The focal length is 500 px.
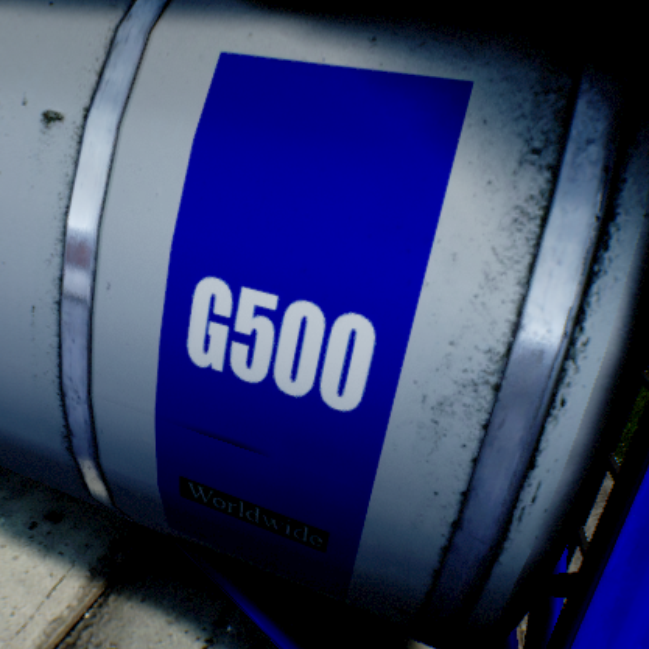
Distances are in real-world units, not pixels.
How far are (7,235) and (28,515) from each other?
181cm

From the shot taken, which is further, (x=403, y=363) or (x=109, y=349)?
(x=109, y=349)

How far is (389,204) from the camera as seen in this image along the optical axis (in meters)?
1.35

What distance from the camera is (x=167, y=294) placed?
1.54 metres

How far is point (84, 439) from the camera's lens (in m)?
1.87

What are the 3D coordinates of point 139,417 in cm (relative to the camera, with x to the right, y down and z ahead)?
(-65, 32, 171)

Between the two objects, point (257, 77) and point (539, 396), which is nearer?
point (539, 396)

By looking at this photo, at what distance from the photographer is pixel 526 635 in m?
2.11

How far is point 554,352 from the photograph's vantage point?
130 centimetres

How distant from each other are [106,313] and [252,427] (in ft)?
2.01

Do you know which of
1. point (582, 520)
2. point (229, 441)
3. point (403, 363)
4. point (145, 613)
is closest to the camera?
point (403, 363)

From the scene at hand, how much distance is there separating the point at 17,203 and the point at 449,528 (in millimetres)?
1728

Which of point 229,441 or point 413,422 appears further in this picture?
point 229,441

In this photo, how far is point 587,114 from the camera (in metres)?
1.28

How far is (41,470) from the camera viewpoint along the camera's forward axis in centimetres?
216

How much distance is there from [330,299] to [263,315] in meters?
0.21

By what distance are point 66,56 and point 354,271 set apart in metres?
1.23

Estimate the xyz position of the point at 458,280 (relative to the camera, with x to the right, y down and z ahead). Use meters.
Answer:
(0.35, -0.12, 1.33)

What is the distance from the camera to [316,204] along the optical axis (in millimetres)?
1393

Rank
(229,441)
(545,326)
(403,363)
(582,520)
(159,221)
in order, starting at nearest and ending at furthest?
1. (545,326)
2. (403,363)
3. (159,221)
4. (229,441)
5. (582,520)

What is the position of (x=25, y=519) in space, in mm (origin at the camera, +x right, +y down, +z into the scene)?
(-1644, 1063, 2682)

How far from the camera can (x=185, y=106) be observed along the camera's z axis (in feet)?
4.84

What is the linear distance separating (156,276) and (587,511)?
6.32 ft
